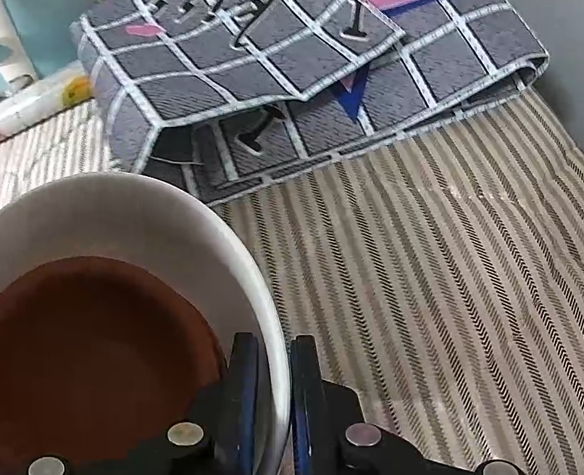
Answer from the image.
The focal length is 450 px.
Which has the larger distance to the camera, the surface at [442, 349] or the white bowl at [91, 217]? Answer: the surface at [442, 349]
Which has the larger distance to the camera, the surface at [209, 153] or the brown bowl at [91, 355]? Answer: the surface at [209, 153]
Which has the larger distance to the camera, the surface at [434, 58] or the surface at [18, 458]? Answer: the surface at [434, 58]
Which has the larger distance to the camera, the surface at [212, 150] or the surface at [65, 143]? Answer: the surface at [65, 143]
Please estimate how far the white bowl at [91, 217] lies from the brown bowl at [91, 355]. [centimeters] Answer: approx. 4.3 cm
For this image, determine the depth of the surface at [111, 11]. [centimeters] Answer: approx. 25.7 cm
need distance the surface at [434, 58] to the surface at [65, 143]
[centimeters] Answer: approx. 25.5 cm
